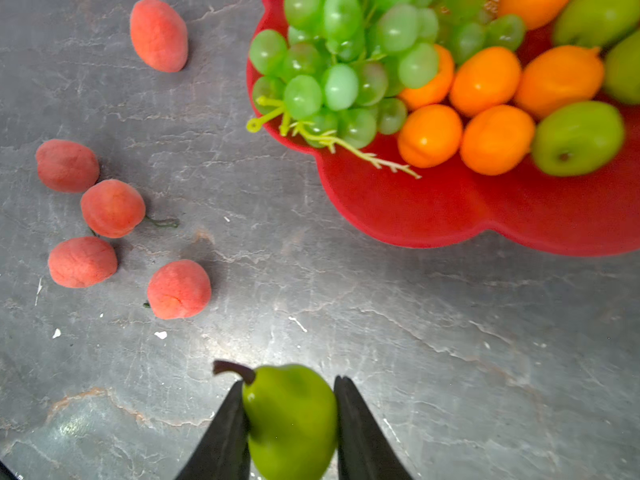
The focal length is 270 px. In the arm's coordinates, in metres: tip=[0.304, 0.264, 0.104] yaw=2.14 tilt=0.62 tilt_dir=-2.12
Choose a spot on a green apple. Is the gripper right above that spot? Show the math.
Green apple: pixel (290, 419)
Where the gripper would land: (287, 392)
Gap right in the picture ≈ 0.007 m
Gap up in the picture ≈ 0.003 m
Picture right, in the arm's axes = (cos(yaw), sin(yaw)) = (cos(2.14), sin(2.14)) = (-0.539, 0.842)
Picture up, in the arm's axes = (-sin(yaw), cos(yaw)) = (-0.842, -0.539)
Move = gap right × picture right + gap up × picture up = 0.007 × (-0.539, 0.842) + 0.003 × (-0.842, -0.539) = (-0.006, 0.004) m
Target = tip + move = (0.304, 0.264) + (-0.006, 0.004) = (0.298, 0.268) m
Distance to move = √((-0.006)² + 0.004²) = 0.007 m
Lined up (within 0.02 m)? 0.007 < 0.02, so yes
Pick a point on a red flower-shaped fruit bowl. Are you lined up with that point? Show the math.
Red flower-shaped fruit bowl: pixel (498, 216)
Where the gripper would land: (287, 392)
Gap right in the picture ≈ 0.085 m
Gap up in the picture ≈ 0.062 m
Picture right, in the arm's axes = (cos(yaw), sin(yaw)) = (cos(2.14), sin(2.14)) = (-0.539, 0.842)
Picture up, in the arm's axes = (-sin(yaw), cos(yaw)) = (-0.842, -0.539)
Move = gap right × picture right + gap up × picture up = 0.085 × (-0.539, 0.842) + 0.062 × (-0.842, -0.539) = (-0.098, 0.038) m
Target = tip + move = (0.304, 0.264) + (-0.098, 0.038) = (0.206, 0.302) m
Distance to move = √((-0.098)² + 0.038²) = 0.105 m
Lined up (within 0.02 m)? 0.105 ≥ 0.02, so no
